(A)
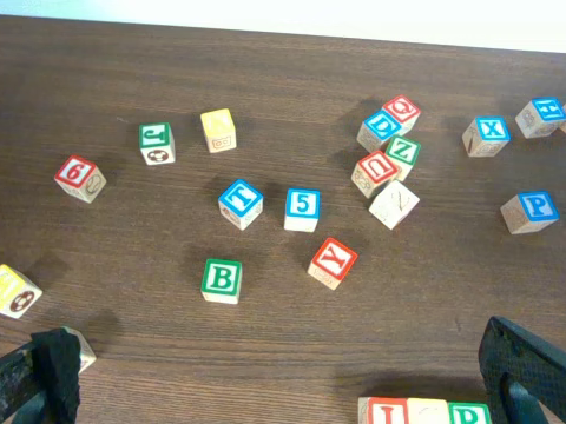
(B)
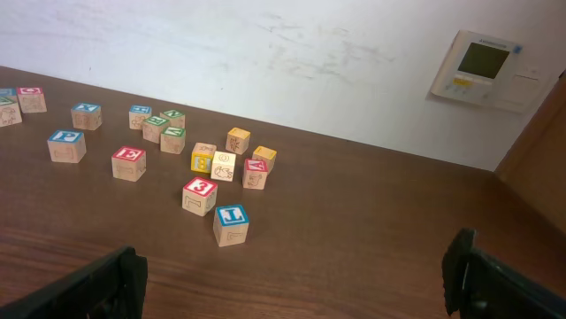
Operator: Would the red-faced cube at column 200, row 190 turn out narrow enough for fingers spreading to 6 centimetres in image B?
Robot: Yes.
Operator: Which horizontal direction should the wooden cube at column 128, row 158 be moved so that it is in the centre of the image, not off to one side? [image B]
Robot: Right.
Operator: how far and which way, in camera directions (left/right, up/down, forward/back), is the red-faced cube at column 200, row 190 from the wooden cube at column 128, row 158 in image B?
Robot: 9.5 centimetres to the right; 3.6 centimetres down; 2.0 centimetres back.
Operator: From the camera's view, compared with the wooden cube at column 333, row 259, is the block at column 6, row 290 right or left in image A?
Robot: Left.
